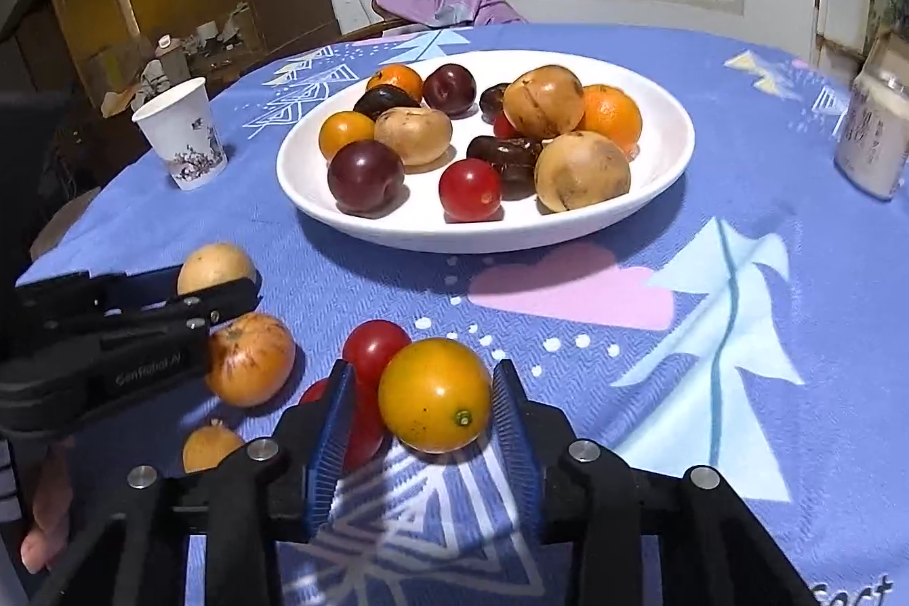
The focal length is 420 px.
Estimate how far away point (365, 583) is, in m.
0.101
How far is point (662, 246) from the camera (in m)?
0.182
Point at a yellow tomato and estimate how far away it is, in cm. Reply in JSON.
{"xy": [436, 386], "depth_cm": 11.5}
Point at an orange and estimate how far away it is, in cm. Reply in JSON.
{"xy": [394, 74], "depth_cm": 28.8}
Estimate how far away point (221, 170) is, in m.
0.336
